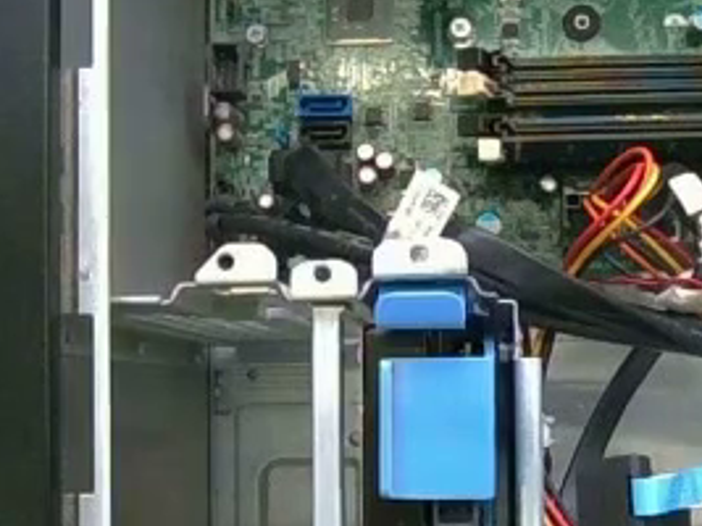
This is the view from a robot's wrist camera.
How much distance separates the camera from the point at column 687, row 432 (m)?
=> Close to 0.334 meters.
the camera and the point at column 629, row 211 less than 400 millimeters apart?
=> yes
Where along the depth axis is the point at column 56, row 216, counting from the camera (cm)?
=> The point at column 56, row 216 sits about 18.9 centimeters away.
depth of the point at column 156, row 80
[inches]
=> Maybe 11.8 inches.
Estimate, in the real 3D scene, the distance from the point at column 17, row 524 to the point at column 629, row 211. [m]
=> ~0.164 meters
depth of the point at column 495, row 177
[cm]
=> The depth is 33.4 centimeters.
